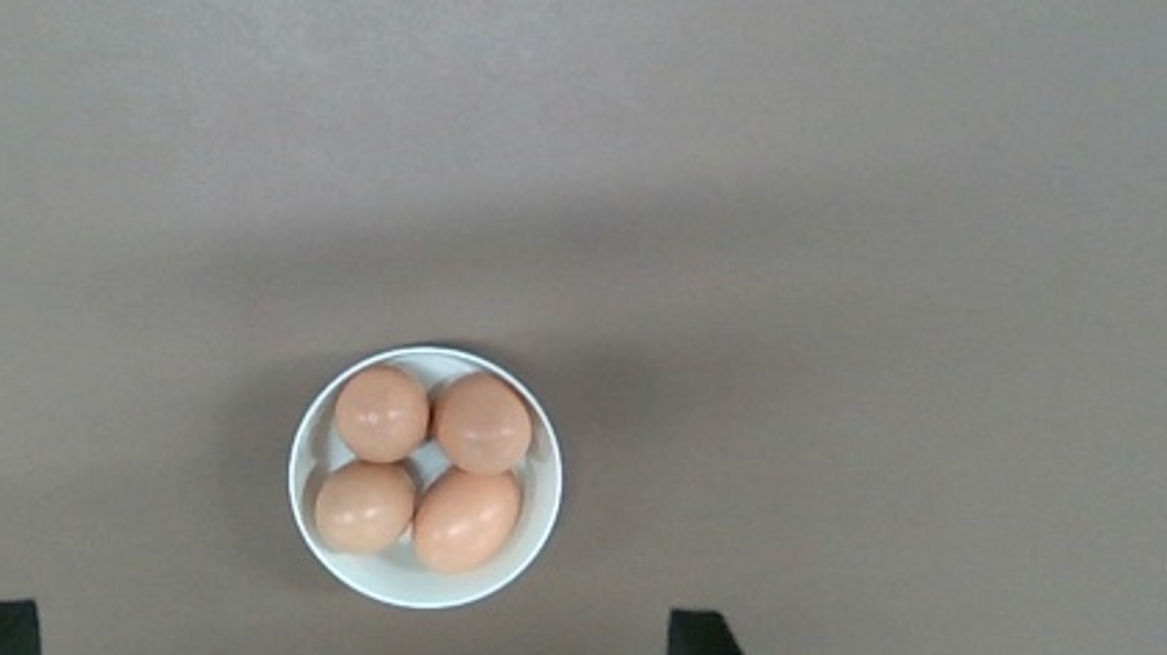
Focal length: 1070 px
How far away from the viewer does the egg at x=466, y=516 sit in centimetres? I'd say 46.7 cm.
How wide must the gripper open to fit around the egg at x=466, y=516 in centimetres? Just about 4.3 cm.
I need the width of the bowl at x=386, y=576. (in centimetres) Probably around 12.1 cm.
